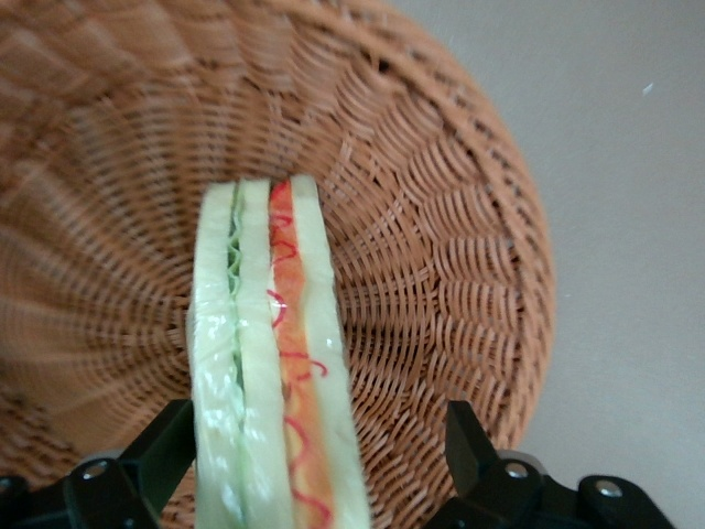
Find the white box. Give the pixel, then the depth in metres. No white box in view, so I can't say.
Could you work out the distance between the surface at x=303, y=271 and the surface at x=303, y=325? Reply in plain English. roughly 0.022 meters
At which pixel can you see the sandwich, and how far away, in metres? x=275, y=364, 0.141 meters
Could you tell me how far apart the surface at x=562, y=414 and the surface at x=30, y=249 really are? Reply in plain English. About 0.297 meters.
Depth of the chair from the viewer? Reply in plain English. I don't see any chair in this image.
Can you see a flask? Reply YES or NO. NO
